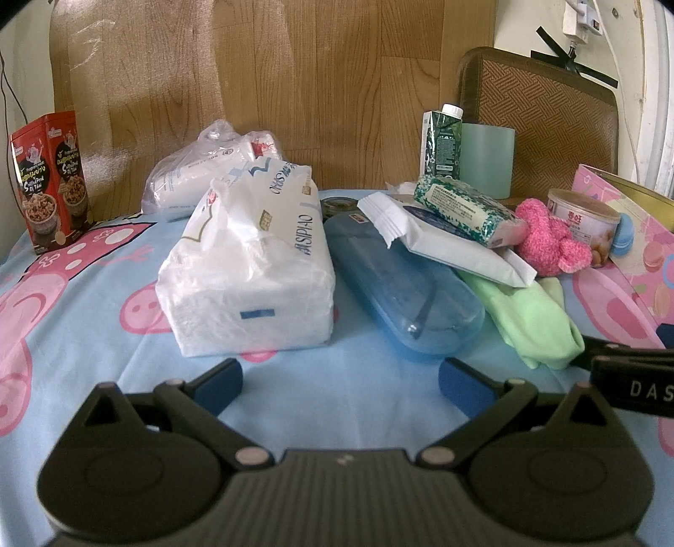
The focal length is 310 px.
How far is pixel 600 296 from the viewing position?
185 millimetres

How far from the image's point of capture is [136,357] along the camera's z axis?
14.8 centimetres

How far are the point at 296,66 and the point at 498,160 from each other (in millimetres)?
304

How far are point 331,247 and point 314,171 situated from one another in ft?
0.910

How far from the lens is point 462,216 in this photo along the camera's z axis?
189 millimetres

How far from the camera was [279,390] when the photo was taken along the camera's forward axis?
0.447 feet

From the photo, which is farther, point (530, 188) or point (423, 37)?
point (530, 188)

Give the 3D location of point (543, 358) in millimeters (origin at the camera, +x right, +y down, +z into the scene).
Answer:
(102, 38, 131)

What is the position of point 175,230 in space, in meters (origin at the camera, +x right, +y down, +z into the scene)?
(-0.182, -0.058, 0.293)

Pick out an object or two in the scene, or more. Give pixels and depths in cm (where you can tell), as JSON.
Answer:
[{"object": "white tissue pack", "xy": [253, 269], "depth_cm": 12.8}, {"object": "green patterned tissue pack", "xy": [468, 208], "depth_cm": 18.4}, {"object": "blue plastic case", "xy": [400, 290], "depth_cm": 15.4}, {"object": "red snack box", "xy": [51, 181]}, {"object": "plastic bag", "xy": [202, 164], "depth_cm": 30.2}, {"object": "light green cloth", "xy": [531, 320], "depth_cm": 14.7}]

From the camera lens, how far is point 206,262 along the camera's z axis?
0.125m

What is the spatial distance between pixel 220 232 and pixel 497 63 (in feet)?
1.499

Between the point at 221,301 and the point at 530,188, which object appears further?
the point at 530,188

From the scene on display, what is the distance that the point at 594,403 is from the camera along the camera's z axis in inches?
2.52

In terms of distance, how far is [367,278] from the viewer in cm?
16.9

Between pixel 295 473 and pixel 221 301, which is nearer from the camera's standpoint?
pixel 295 473

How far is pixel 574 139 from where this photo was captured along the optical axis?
37.4cm

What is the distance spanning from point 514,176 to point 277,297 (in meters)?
0.464
